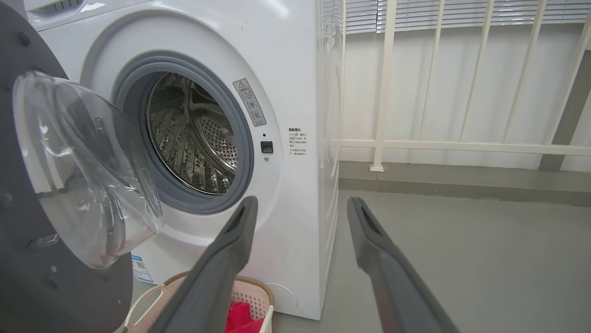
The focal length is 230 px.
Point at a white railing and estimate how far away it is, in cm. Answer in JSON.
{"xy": [530, 148], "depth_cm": 111.1}
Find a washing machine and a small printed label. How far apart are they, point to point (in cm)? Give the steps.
Washing machine: at (218, 70), depth ≈ 38.9 cm
Small printed label: at (241, 84), depth ≈ 38.8 cm
Offset in the image plane ≈ 4.7 cm
Depth offset = 38.9 − 38.8 = 0.1 cm
Distance = √(offset in the image plane² + depth offset²) = √(4.7² + 0.1²) = 4.7 cm
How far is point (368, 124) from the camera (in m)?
1.337
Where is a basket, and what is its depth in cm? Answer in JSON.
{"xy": [251, 292], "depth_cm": 56.3}
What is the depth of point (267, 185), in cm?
46.2
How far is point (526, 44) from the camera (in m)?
1.009
